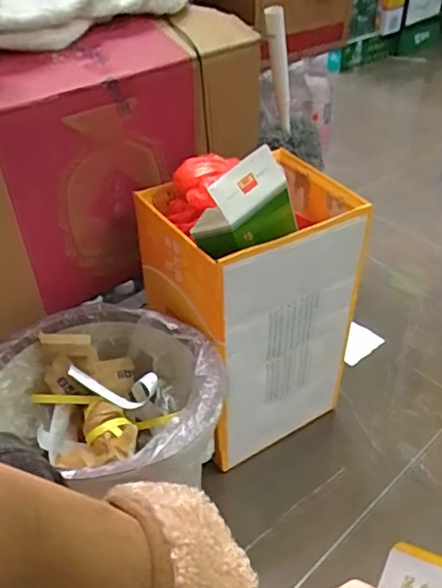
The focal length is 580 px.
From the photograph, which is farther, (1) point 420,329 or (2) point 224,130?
(1) point 420,329

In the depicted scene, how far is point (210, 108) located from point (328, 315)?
0.324 meters

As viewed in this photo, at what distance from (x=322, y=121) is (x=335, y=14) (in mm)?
160

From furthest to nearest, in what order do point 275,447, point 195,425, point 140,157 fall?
point 275,447, point 140,157, point 195,425

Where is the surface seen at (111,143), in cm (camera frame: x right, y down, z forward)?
(-13.6, -18.7, 76.8)

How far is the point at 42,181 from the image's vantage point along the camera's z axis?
2.459ft

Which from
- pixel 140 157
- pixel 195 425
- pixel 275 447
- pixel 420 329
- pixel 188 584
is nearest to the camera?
pixel 188 584

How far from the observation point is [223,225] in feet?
2.159

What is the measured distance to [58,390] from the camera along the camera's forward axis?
0.746 m

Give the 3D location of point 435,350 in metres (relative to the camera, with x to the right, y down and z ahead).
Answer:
(0.531, 0.138, 1.395)

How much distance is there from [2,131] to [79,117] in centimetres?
8.8

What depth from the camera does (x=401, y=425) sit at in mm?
963

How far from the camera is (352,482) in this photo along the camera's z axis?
2.661ft

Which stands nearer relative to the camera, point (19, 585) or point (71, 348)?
point (19, 585)

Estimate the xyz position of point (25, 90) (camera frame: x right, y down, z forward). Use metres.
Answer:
(-0.202, -0.209, 0.650)

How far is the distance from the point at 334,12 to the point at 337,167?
1.998 feet

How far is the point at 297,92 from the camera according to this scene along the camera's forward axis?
974mm

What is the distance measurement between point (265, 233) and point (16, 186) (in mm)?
315

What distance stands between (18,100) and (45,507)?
19.33 inches

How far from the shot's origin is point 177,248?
0.699m

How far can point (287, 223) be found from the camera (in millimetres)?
731

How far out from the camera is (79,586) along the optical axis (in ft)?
0.885

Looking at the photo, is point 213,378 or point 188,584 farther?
point 213,378
